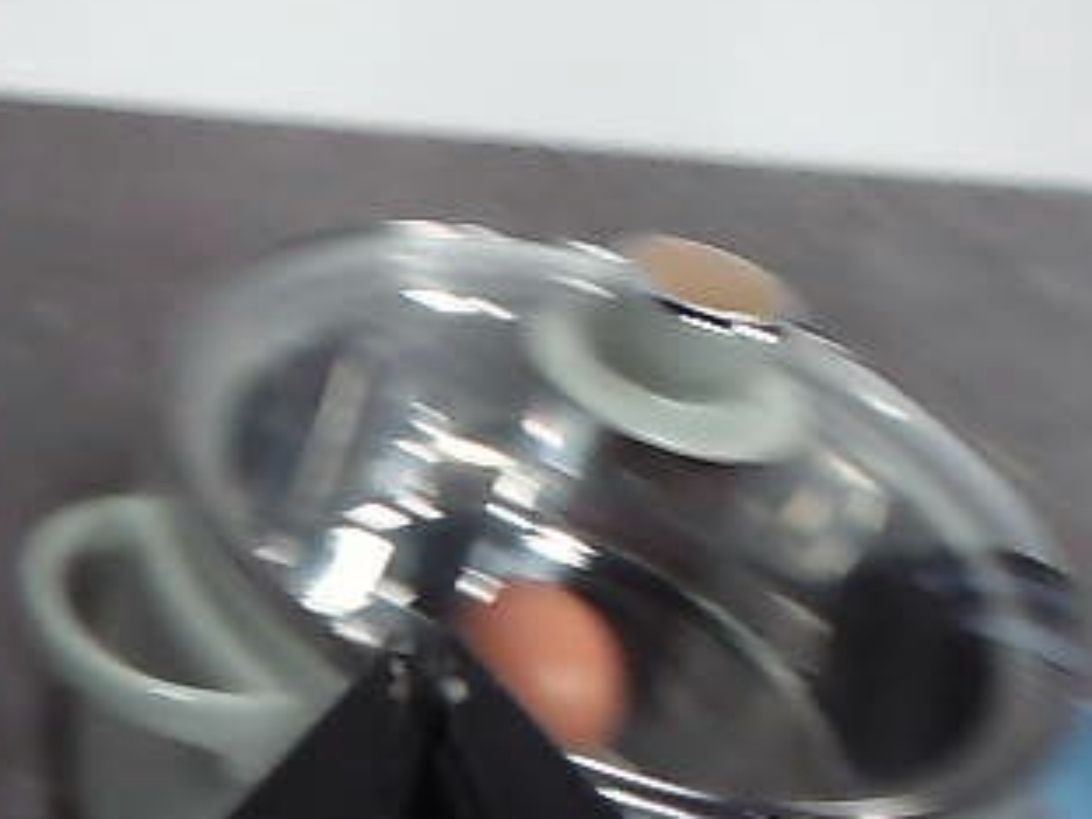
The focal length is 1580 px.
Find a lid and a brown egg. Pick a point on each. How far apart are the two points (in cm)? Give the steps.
Lid: at (442, 421), depth ≈ 47.7 cm
Brown egg: at (544, 638), depth ≈ 40.6 cm
Difference across the image ≈ 5.9 cm
Depth difference = 47.7 - 40.6 = 7.1 cm
Distance = √(difference across the image² + depth difference²) = √(5.9² + 7.1²) = 9.2 cm
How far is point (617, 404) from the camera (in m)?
0.363
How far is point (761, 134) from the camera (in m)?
1.039
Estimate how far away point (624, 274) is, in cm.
37.4
